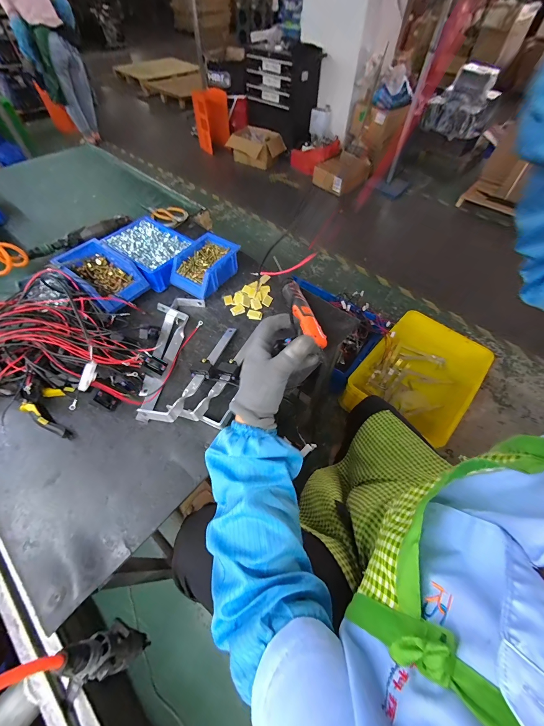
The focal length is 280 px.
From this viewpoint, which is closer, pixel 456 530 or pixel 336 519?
pixel 456 530

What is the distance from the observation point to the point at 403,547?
0.229 m

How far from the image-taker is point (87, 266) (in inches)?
26.01

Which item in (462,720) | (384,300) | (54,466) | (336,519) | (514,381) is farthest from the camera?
(384,300)

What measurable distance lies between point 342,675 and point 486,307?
2.650 meters

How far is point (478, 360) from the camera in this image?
134.0 centimetres

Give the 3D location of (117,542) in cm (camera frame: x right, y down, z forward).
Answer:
(-21.8, 25.3, 39.2)

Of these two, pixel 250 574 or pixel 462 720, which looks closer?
pixel 462 720

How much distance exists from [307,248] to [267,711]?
2.230m

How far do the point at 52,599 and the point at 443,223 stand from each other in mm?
2463

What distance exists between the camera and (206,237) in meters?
0.694

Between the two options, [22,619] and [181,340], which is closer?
[22,619]

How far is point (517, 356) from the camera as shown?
1.534 metres

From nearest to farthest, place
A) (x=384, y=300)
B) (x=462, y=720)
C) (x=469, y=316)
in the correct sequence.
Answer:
(x=462, y=720) < (x=384, y=300) < (x=469, y=316)

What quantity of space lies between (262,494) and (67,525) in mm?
312

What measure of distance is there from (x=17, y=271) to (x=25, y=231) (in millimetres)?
219

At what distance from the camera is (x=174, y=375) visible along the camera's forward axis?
553 mm

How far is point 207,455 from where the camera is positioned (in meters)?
0.349

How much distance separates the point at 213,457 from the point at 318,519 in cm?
34.5

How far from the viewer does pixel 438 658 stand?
0.159m

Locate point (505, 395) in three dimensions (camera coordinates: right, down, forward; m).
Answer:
(1.178, 0.165, 1.399)

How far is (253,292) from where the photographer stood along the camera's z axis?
0.677 meters

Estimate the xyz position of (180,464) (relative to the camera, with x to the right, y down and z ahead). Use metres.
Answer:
(-0.151, 0.167, 0.460)
